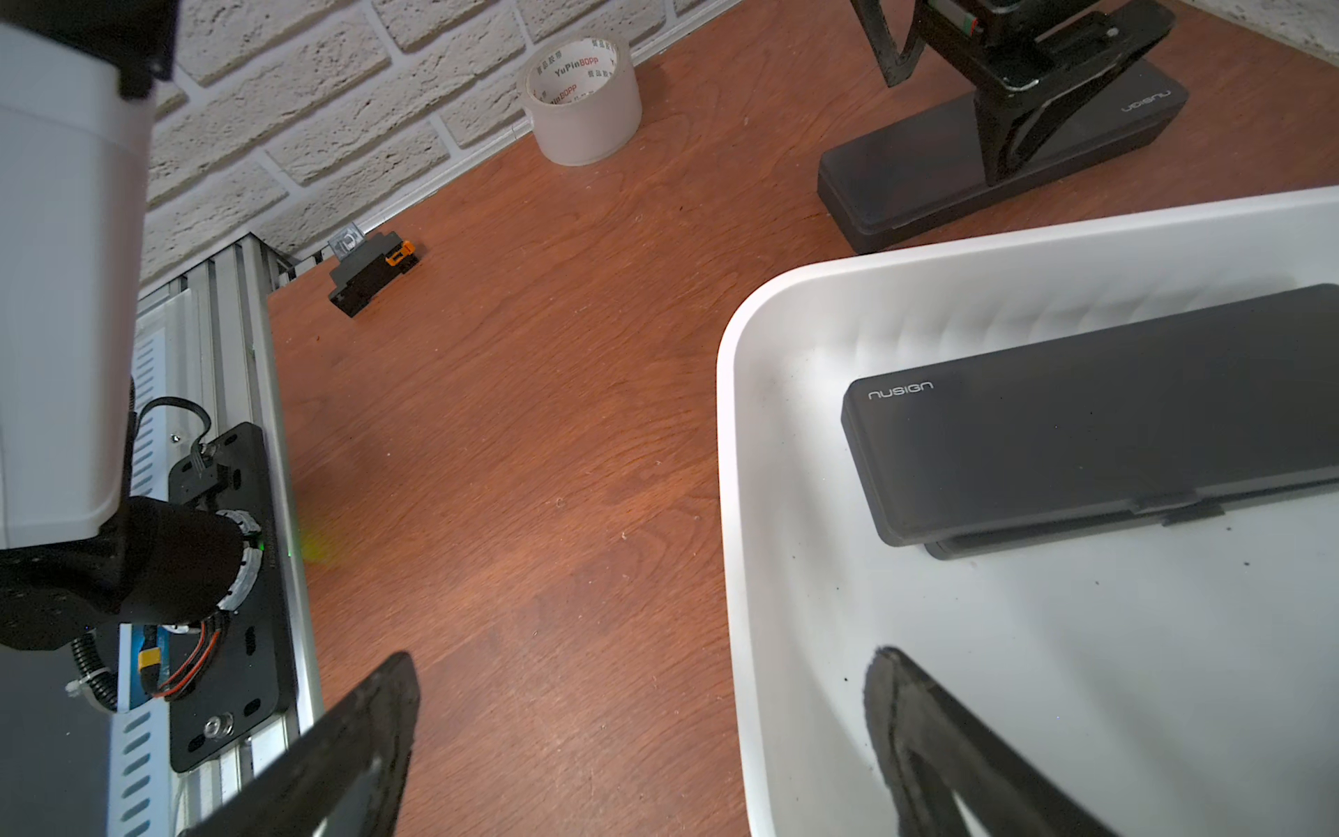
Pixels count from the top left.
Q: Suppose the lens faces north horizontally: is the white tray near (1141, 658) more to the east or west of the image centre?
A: east
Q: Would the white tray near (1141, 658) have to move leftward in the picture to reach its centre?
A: yes
